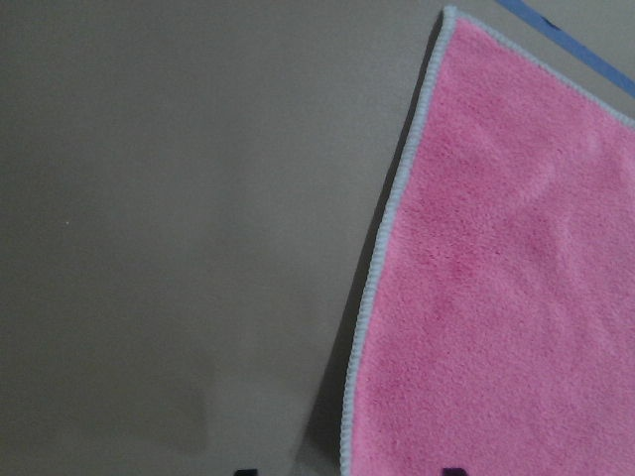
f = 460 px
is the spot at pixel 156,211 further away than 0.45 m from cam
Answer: no
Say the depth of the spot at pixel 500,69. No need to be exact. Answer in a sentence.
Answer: I'd say 0.24 m.
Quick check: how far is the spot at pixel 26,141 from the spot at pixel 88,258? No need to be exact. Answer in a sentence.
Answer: The distance is about 0.05 m.
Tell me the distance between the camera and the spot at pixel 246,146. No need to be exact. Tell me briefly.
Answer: About 0.19 m.
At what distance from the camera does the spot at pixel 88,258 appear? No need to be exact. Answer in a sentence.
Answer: Its depth is about 0.17 m.
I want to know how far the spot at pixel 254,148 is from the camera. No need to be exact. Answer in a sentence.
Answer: It's 0.20 m away.
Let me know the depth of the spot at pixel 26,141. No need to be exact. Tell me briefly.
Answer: Maybe 0.17 m.
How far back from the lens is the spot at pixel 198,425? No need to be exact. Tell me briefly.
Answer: 0.18 m, roughly.
